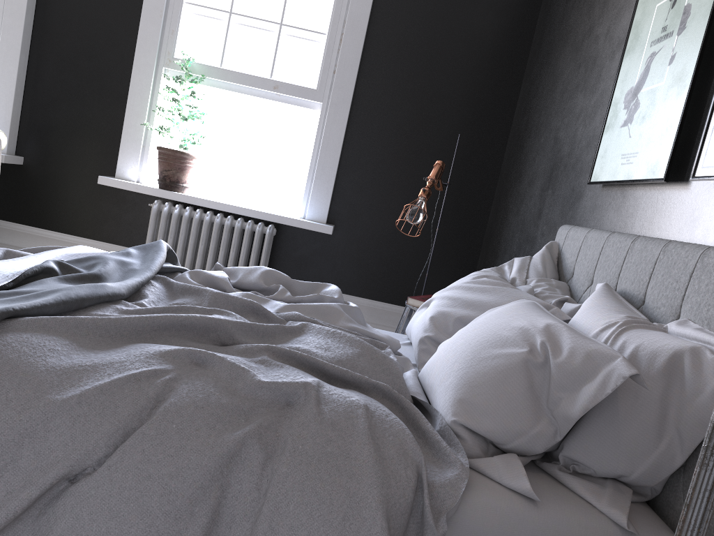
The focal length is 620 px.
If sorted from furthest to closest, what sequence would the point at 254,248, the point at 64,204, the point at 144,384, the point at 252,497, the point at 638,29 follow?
1. the point at 64,204
2. the point at 254,248
3. the point at 638,29
4. the point at 144,384
5. the point at 252,497

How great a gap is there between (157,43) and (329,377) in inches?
168

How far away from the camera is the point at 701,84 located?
233cm

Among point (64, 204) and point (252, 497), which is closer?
point (252, 497)

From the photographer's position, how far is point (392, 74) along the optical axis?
5.29m

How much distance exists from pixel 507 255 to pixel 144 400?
11.5 feet

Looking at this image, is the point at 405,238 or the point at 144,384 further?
the point at 405,238

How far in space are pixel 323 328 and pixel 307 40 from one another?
12.2 ft

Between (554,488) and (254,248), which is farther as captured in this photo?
(254,248)

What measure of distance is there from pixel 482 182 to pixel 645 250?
335 centimetres

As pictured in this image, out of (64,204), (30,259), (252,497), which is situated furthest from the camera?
(64,204)

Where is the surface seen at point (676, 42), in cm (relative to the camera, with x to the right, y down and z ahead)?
(129, -96, 250)

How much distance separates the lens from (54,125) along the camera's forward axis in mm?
5355

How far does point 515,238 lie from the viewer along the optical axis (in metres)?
4.45

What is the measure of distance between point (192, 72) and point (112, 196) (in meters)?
1.29

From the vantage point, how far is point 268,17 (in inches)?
203

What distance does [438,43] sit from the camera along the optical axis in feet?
17.2

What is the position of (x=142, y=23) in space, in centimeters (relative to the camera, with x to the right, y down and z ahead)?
(-177, -212, 510)

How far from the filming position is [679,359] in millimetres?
1602

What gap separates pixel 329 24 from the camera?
5.14m

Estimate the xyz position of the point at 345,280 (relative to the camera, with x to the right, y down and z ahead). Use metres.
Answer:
(-0.10, 0.00, 5.54)

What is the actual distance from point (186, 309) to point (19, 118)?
4.19m

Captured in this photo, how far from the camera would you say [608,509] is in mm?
1542
